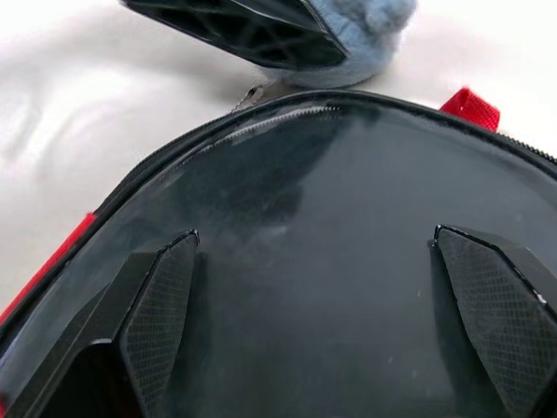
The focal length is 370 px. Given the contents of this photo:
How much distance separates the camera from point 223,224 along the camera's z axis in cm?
11.2

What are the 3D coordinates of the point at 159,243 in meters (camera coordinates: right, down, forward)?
(-0.029, 0.008, 0.088)

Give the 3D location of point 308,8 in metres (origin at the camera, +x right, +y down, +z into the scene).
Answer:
(0.010, -0.067, 0.122)

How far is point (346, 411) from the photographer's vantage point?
82 mm

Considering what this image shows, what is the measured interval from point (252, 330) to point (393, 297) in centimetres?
3.8

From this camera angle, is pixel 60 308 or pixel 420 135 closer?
pixel 60 308

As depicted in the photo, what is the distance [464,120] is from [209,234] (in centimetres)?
10.3

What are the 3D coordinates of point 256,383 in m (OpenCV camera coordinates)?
(-0.005, 0.041, 0.086)

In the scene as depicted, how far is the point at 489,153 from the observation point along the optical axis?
127 mm

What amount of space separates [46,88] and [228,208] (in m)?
0.146

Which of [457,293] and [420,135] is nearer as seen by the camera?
[457,293]

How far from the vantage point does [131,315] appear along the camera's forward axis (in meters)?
0.062

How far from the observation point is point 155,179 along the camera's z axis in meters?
0.121

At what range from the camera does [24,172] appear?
15.4 cm

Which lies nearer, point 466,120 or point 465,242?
point 465,242

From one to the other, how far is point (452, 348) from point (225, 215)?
7.1 centimetres

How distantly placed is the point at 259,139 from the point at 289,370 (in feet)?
0.258

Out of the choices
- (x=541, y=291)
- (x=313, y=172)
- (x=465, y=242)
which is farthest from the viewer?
(x=313, y=172)

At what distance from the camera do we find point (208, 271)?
0.104m

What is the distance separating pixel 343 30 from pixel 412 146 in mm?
55

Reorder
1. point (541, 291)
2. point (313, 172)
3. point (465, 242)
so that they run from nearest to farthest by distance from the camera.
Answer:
point (541, 291) → point (465, 242) → point (313, 172)

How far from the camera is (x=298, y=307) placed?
96mm

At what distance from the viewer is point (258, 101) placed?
0.164 m
